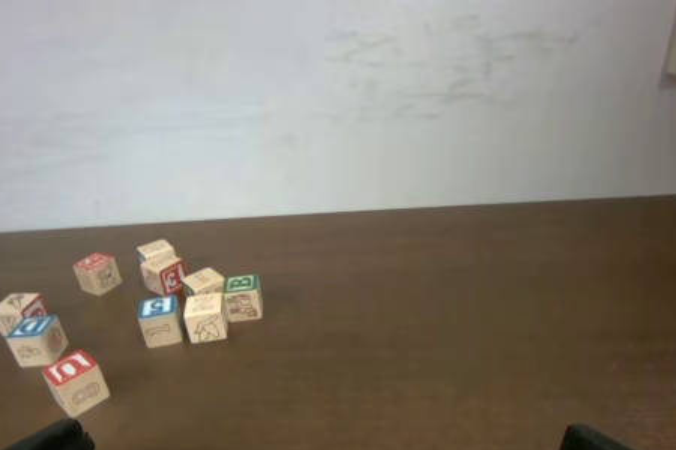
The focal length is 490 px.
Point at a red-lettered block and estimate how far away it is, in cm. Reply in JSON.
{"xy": [75, 380], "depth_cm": 34.0}
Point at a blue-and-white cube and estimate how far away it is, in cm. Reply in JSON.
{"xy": [35, 338], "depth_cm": 38.7}
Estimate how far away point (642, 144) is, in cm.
55.6
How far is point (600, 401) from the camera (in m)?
0.318
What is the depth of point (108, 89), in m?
0.567
